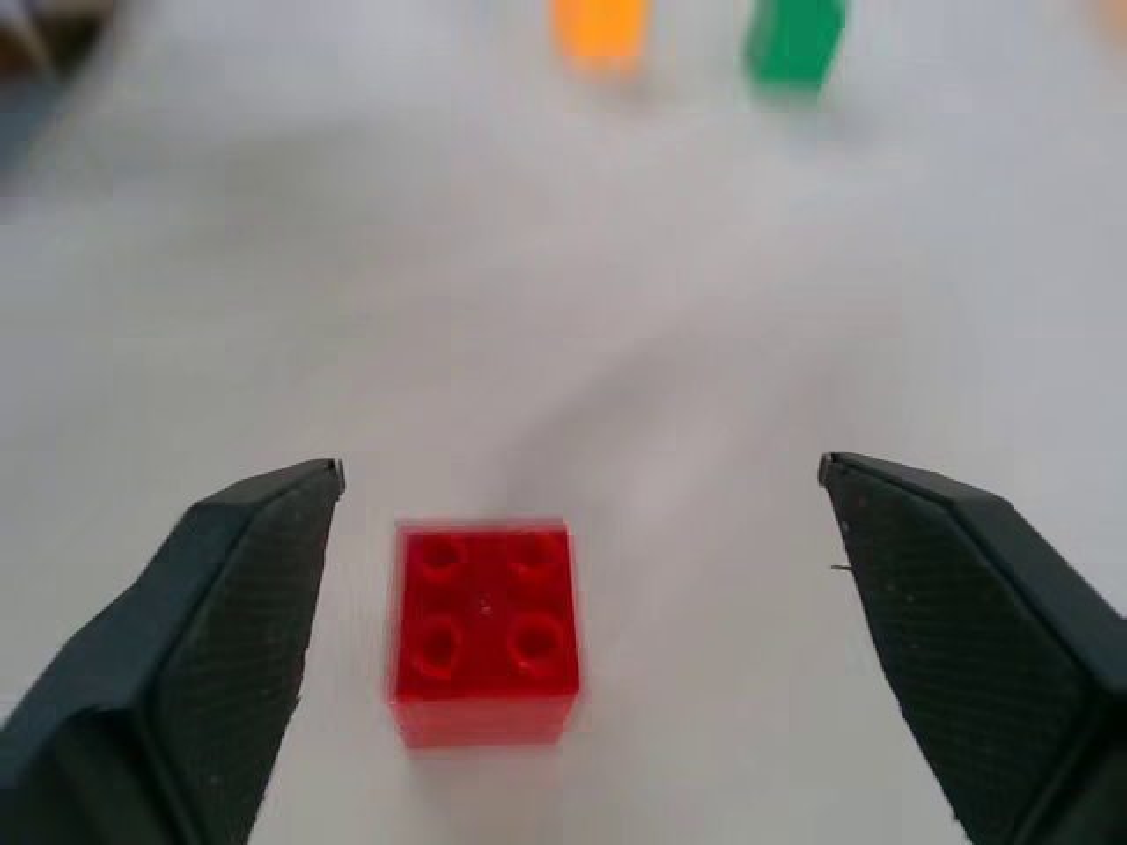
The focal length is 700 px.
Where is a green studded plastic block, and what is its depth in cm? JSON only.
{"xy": [793, 34], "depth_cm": 30.4}
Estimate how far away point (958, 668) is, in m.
0.072
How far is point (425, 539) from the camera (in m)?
0.131
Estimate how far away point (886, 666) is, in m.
0.087
